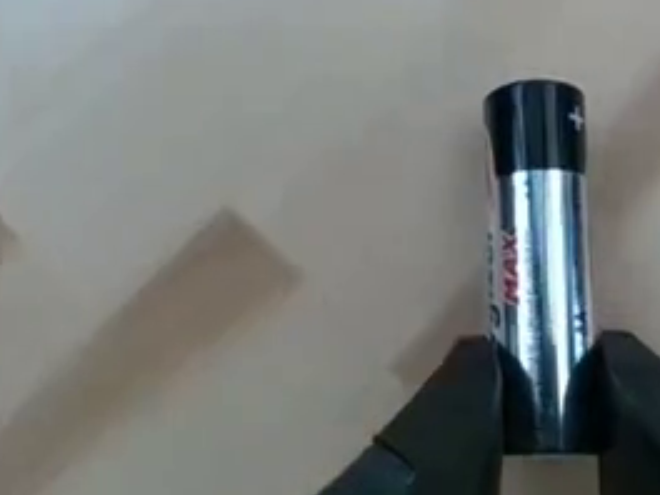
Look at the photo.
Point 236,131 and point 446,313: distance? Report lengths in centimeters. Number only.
4.4

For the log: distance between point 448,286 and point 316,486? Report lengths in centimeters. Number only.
3.5

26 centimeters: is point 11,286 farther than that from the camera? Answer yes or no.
no

